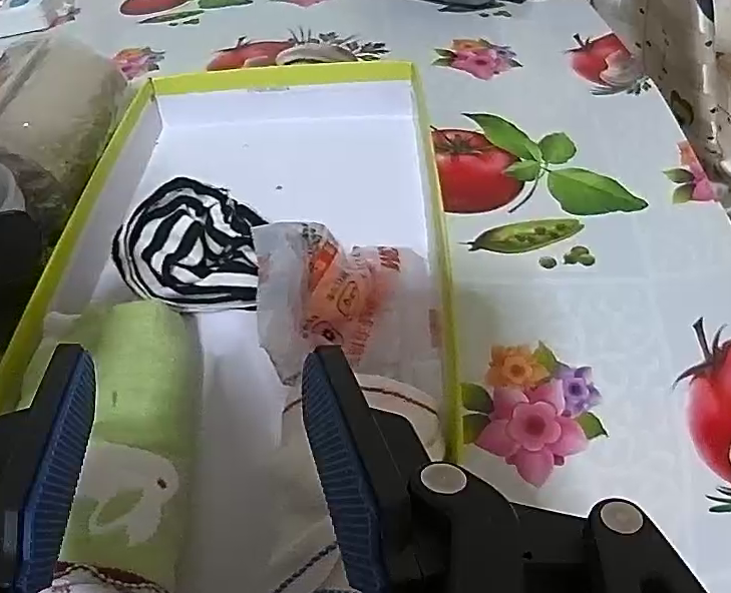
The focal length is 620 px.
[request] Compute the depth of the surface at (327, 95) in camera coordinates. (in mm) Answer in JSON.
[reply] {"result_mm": 323}
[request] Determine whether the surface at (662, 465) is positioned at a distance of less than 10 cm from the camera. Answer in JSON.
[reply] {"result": false}
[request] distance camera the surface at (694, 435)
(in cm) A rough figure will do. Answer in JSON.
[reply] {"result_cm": 20}
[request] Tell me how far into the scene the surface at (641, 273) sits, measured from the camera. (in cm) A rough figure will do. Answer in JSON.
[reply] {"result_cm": 25}
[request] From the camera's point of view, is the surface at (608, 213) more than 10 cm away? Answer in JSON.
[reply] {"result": true}
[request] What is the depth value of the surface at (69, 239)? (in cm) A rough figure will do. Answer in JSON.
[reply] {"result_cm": 23}
